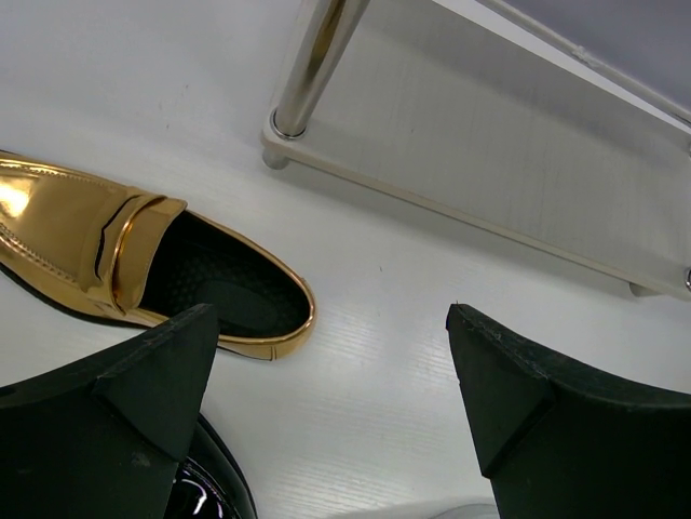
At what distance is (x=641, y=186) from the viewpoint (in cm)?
45.0

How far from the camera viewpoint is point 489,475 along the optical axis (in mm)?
107

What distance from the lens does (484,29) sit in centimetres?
41.8

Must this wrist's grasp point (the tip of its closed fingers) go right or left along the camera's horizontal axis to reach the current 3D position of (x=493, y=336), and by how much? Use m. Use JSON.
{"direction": "right", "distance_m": 0.043}

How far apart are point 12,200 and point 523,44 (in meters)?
0.549

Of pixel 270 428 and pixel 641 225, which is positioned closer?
pixel 270 428

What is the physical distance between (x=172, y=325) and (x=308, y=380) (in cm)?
26.4

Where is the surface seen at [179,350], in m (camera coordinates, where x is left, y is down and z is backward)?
(0.047, 0.024, -0.116)

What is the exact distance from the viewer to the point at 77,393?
7.3cm

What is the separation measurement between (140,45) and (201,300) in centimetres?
23.7

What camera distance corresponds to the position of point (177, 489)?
281 millimetres

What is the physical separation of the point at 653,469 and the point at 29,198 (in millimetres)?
348

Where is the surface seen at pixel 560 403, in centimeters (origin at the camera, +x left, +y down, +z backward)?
(-3.6, 2.3, -7.1)

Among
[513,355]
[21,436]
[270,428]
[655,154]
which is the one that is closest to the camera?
[21,436]

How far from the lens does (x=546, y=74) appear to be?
0.434 meters

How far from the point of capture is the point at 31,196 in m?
0.282

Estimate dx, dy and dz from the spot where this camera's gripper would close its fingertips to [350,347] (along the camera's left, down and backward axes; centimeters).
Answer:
(-0.7, 5.8, -23.5)

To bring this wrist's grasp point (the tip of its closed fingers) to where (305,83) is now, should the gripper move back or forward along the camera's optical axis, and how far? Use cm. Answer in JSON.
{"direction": "forward", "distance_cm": 11.8}

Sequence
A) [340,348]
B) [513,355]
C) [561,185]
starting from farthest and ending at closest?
1. [561,185]
2. [340,348]
3. [513,355]

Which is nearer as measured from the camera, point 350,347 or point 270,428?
point 270,428

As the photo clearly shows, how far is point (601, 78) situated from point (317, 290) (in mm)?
489

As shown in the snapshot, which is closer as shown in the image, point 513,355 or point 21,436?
point 21,436

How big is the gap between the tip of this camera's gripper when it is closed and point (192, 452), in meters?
0.208

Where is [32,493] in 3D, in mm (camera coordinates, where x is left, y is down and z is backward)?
(49, 36, -65)

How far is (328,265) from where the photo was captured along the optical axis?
391mm

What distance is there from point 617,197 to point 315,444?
38.7cm

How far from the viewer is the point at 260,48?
40.6 centimetres
